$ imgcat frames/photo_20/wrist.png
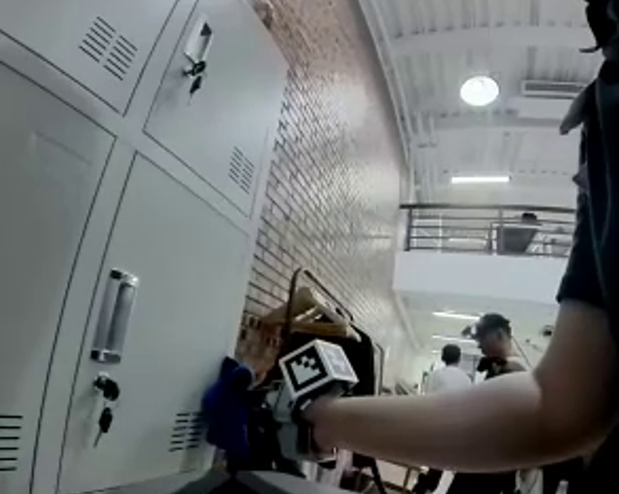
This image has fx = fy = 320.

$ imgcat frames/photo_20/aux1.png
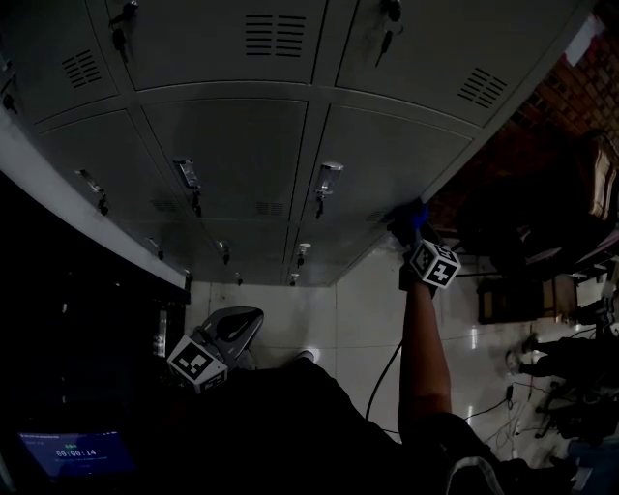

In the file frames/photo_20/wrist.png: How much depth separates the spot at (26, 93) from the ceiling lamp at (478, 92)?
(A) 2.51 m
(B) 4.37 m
(B) 4.37 m
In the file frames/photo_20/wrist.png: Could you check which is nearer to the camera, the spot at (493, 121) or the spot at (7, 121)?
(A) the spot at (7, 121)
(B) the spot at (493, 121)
(A) the spot at (7, 121)
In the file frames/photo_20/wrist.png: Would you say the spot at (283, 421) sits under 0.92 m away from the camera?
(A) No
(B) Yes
(B) Yes
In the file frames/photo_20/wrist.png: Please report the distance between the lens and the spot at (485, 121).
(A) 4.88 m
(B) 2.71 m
(A) 4.88 m
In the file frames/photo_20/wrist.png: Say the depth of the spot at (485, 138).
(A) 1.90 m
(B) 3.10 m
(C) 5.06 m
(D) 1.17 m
(C) 5.06 m
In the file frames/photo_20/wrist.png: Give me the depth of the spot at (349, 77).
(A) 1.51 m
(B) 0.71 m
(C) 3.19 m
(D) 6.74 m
(C) 3.19 m
